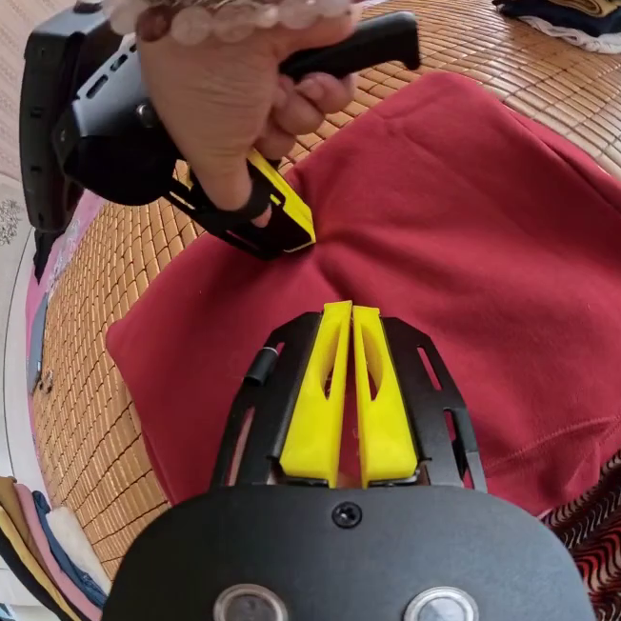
The spot at (165,354) lies at roughly 21.8 centimetres from the camera.
The distance from the spot at (518,243) to the spot at (557,495) is 16.8 centimetres.
The direct distance between the spot at (566,436) and the spot at (521,468) works out to 3.4 centimetres.
Measured in 3D, the distance from the spot at (550,501) to the spot at (165,354) is 30.8 centimetres.
The spot at (375,247) lies at roughly 17.4 centimetres from the camera.
The image puts the spot at (566,436) at a depth of 10.0 centimetres.
The camera is separated from the spot at (550,501) by 9.6 centimetres.
The spot at (521,468) sits 11.0 centimetres from the camera.
